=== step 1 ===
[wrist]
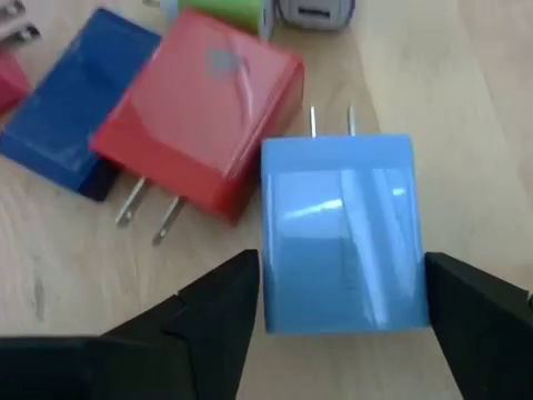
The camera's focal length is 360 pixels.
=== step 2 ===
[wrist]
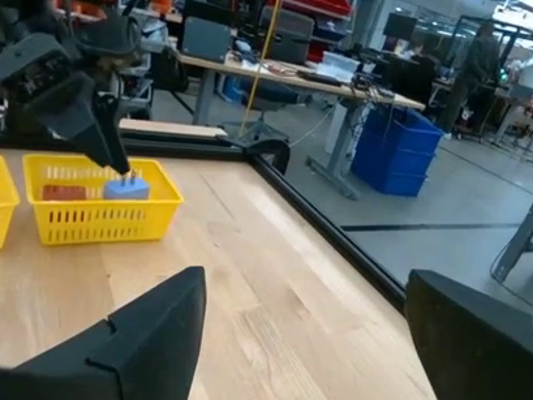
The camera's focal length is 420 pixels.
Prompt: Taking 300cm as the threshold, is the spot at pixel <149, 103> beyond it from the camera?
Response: nope

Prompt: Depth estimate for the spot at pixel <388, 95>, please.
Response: around 277.6cm

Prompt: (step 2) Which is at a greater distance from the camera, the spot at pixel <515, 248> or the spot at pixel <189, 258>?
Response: the spot at pixel <515, 248>

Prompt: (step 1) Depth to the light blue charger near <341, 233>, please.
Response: around 9.6cm

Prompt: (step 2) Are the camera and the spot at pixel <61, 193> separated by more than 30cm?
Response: yep

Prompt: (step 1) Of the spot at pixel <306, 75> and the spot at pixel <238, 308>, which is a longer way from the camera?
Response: the spot at pixel <306, 75>

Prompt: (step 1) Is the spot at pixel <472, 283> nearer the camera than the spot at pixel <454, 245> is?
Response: yep

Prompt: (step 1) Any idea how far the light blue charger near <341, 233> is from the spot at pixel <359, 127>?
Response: around 5.3cm

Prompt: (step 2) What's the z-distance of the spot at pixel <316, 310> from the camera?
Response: around 44.0cm

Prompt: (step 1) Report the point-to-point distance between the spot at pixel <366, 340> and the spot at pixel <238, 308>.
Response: around 5.1cm

